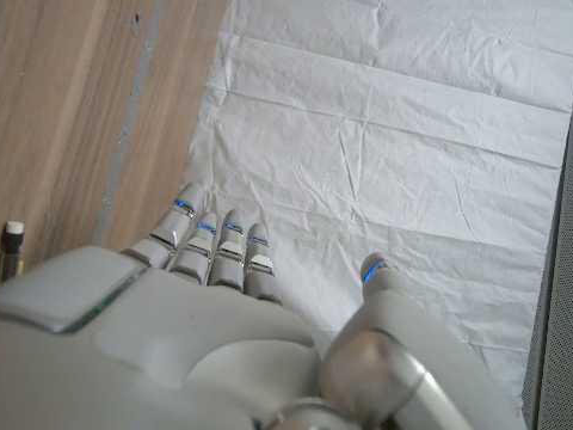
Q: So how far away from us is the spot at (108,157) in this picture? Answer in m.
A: Estimated at 0.220 meters.
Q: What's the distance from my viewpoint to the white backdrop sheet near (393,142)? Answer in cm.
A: Estimated at 58.4 centimeters.
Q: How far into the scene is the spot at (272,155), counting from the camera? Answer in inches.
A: I'd say 20.9 inches.
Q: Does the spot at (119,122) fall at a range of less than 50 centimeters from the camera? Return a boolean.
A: true
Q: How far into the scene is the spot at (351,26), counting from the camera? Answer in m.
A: Roughly 0.577 meters from the viewpoint.
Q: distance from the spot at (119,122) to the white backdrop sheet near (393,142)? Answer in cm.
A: It's about 52.1 centimeters.
